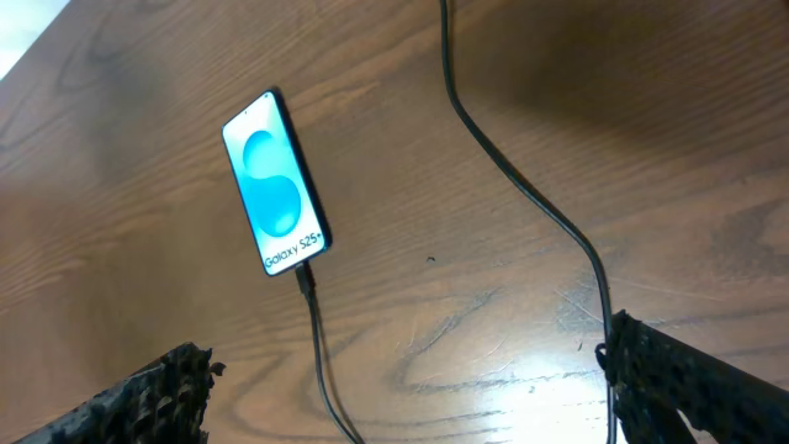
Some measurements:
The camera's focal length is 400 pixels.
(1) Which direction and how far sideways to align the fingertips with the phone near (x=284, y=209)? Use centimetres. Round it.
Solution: Lining my fingers up with the phone near (x=284, y=209) takes a sideways move of 9 cm left.
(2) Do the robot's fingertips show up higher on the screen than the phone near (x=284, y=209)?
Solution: No.
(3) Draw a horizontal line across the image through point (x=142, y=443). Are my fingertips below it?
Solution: No.
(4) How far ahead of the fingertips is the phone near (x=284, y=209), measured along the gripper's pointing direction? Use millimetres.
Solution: Counting only the direction the gripper points, the phone near (x=284, y=209) is ahead of the jaw tips by 249 mm.
